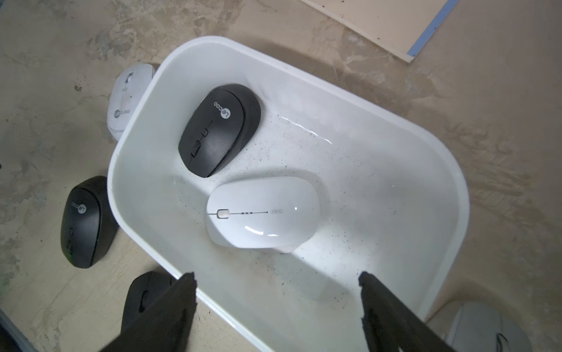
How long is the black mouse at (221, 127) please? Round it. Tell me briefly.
Looks like 10 cm.
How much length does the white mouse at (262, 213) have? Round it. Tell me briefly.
That's around 11 cm.
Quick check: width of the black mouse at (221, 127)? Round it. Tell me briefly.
Around 6 cm across.
